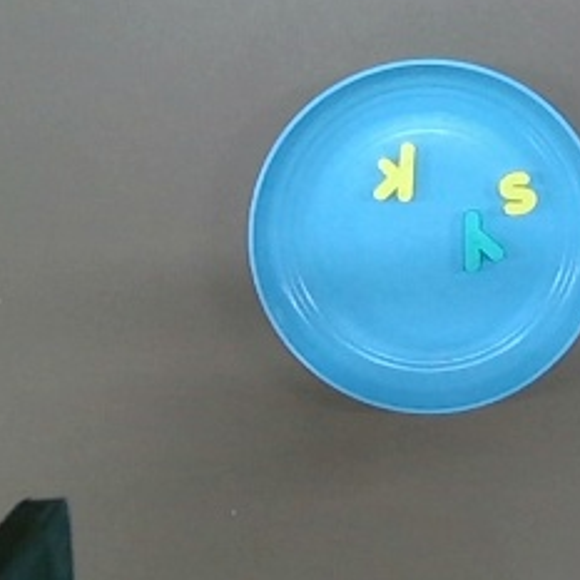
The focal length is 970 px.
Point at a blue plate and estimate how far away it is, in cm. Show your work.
Position in the image: (426, 225)
Endpoints: (429, 60), (429, 411)
Apparent size = 411 − 60 = 351 px
True size ≈ 19.6 cm
Depth = focal length × true size / apparent size = 970 × 19.6 / 351 = 54.2 cm
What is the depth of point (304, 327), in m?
0.540
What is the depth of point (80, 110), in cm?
54.3
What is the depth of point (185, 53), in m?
0.541
